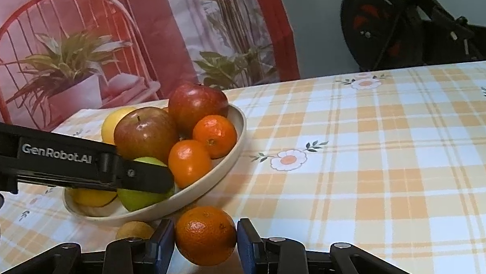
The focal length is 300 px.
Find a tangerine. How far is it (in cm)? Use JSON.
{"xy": [204, 231], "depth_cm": 13.4}
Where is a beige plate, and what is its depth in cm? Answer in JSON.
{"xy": [184, 195], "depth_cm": 21.1}
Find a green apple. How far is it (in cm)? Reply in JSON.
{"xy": [134, 200], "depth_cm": 21.0}
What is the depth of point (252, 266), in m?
0.101
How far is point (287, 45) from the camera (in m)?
0.940
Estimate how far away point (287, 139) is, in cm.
27.2
